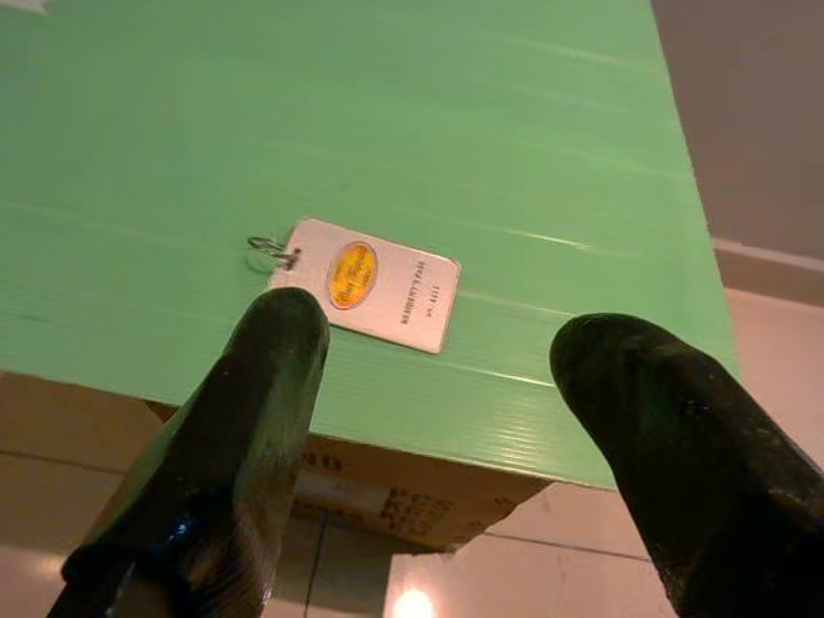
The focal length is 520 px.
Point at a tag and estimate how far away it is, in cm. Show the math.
Position in the image: (367, 281)
Edge pixels: (289, 260), (450, 309)
Size in the image = sqrt((450 - 289)**2 + (309 - 260)**2) = 168 px
Actual size ~ 7.0 cm
Depth = focal length * actual size / size in the image = 520 * 7.0 / 168 = 21.7 cm
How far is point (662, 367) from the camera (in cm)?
7.4
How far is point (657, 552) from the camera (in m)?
0.07
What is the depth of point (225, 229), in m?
0.22
